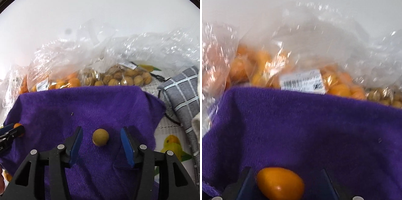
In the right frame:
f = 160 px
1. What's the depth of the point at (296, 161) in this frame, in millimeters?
approximately 147 mm
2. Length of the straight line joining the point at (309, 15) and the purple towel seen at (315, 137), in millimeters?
approximately 171 mm
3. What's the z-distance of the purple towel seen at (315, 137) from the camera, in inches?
approximately 6.8 in
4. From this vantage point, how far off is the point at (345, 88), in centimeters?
approximately 22.2 cm
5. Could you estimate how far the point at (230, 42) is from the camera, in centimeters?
approximately 18.5 cm
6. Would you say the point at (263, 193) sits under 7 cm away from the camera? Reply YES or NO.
NO
